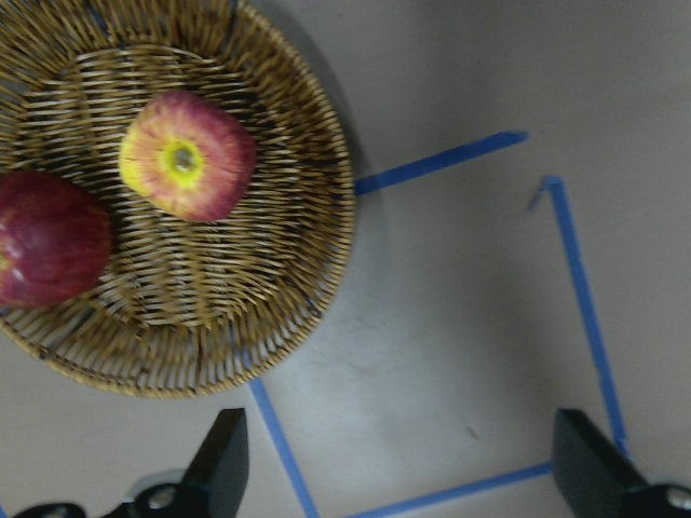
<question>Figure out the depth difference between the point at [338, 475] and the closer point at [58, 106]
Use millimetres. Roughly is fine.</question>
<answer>79 millimeters.</answer>
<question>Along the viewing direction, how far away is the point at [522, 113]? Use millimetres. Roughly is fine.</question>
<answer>314 millimeters.</answer>
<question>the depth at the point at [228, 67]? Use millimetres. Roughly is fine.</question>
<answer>300 millimeters.</answer>
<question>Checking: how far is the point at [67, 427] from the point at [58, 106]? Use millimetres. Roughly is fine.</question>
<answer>233 millimeters.</answer>
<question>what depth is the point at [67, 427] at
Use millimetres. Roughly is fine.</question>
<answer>376 millimeters.</answer>
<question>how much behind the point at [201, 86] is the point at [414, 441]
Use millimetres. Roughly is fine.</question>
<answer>72 millimeters.</answer>
